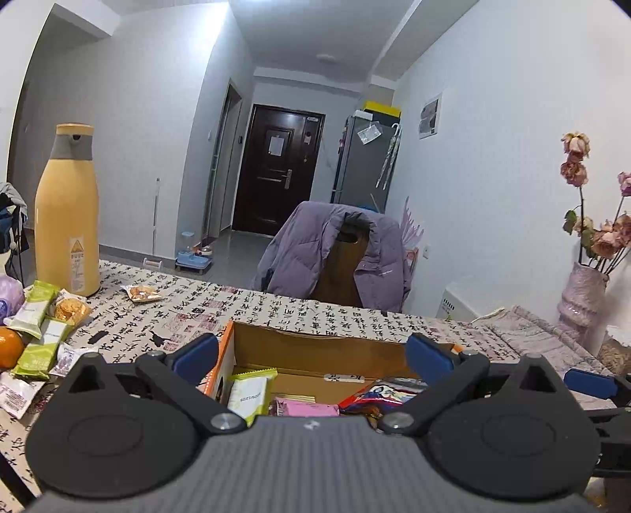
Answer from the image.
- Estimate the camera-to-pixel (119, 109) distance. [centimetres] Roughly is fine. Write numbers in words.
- Two hundred thirteen centimetres.
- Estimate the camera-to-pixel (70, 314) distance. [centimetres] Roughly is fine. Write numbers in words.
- Thirty-three centimetres.
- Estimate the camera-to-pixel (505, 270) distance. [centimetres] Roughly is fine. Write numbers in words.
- One hundred five centimetres.
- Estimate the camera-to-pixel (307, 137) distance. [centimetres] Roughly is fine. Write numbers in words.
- Four hundred thirty-nine centimetres.
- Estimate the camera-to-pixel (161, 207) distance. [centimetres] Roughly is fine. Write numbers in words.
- Two hundred forty-four centimetres.
